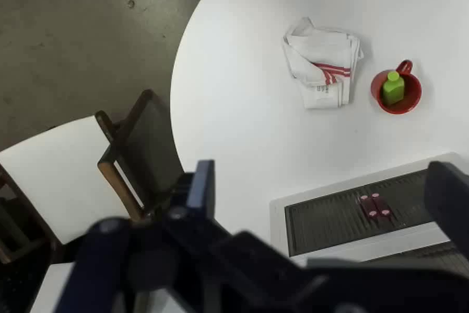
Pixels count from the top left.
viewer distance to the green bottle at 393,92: 88 cm.
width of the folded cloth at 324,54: 17 cm.
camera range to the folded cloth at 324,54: 86 cm.
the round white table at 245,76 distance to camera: 95 cm.
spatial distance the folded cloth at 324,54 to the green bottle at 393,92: 18 cm.
